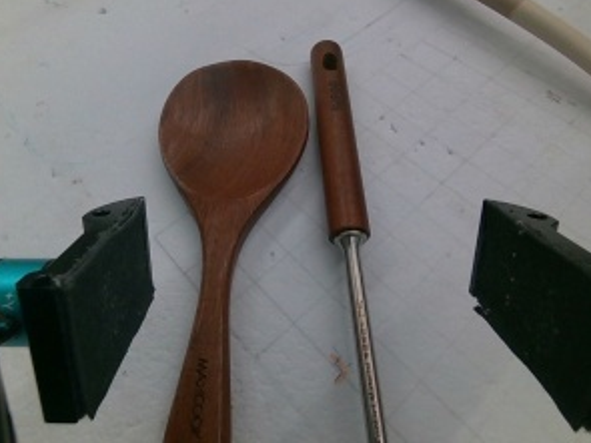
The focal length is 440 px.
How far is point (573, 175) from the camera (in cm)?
20.6
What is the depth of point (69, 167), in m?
0.221
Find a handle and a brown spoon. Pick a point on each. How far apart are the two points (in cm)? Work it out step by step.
Handle: pixel (337, 141), depth: about 20.0 cm
Brown spoon: pixel (235, 125), depth: about 22.6 cm
Gap across the image: about 5.0 cm
Depth gap = 22.6 - 20.0 = 2.6 cm
Straight-line distance = sqrt(gap across the image^2 + depth gap^2) = sqrt(5.0^2 + 2.6^2) = 5.6 cm
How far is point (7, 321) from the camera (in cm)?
7.3
